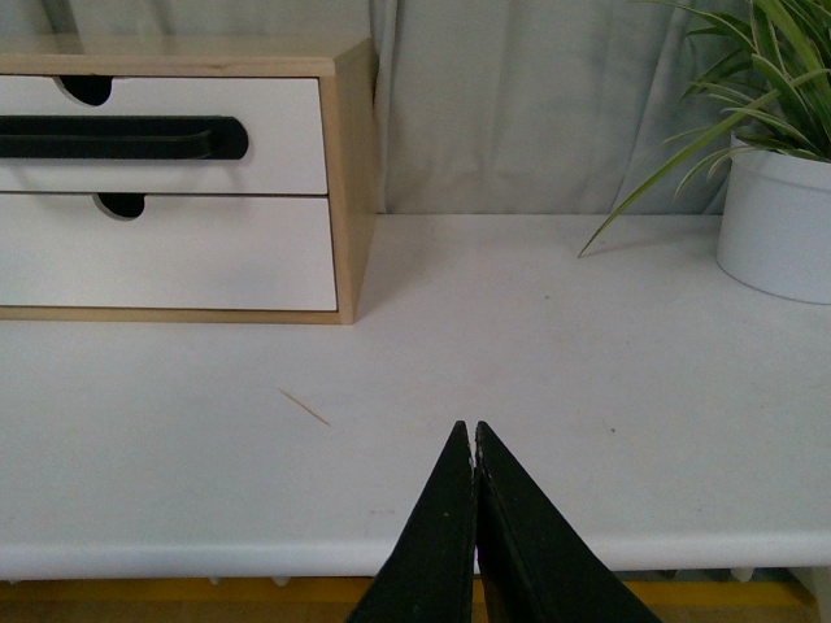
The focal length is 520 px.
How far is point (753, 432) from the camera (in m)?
0.338
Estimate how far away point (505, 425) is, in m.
0.345
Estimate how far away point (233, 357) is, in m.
0.405
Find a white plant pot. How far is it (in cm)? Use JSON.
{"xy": [774, 240], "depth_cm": 47.0}
